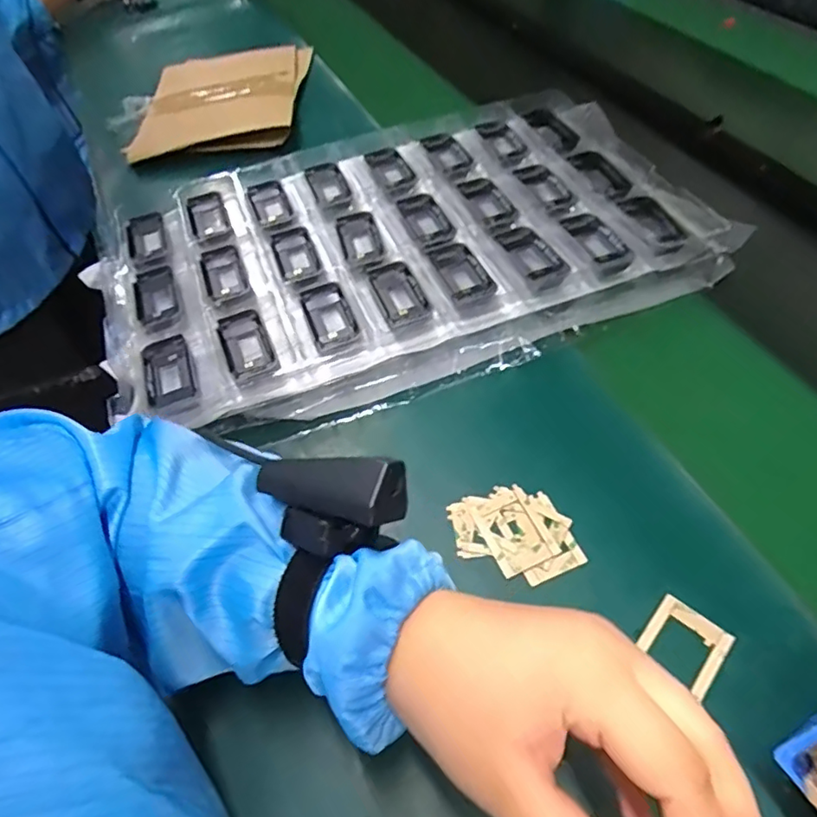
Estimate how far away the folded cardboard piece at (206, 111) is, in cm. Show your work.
Edge pixels: (127, 160), (311, 49)
True span ≈ 29.5 cm
Span in pixels = sqrt((311 - 127)^2 + (160 - 49)^2) = 215 px
Focal length ≈ 570 px
Depth = focal length * true span / span in pixels = 570 * 29.5 / 215 = 78.2 cm
